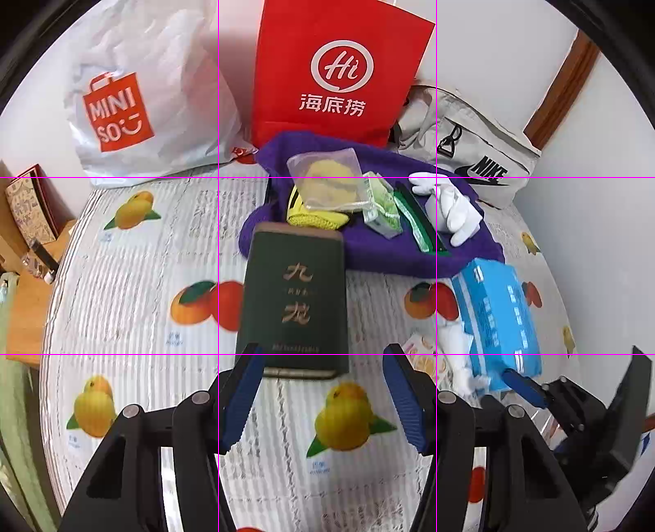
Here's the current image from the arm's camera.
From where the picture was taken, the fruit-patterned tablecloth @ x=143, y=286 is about 21.5 centimeters away.
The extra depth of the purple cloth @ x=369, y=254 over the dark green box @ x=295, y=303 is 7.9 centimeters.
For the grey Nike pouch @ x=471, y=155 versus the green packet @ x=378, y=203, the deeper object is the grey Nike pouch.
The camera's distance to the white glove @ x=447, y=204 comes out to 30.2 centimeters.
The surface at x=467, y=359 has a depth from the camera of 24.3 centimeters.
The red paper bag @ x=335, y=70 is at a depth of 24.5 centimeters.
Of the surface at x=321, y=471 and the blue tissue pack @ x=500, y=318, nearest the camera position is the surface at x=321, y=471.
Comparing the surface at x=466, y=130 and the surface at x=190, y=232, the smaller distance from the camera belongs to the surface at x=190, y=232.
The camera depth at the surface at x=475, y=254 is 33.3 centimeters.
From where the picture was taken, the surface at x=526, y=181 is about 39.1 centimeters away.
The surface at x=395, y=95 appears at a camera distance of 28.9 centimeters.
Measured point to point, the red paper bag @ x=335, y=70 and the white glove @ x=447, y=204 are 24.1 centimeters apart.
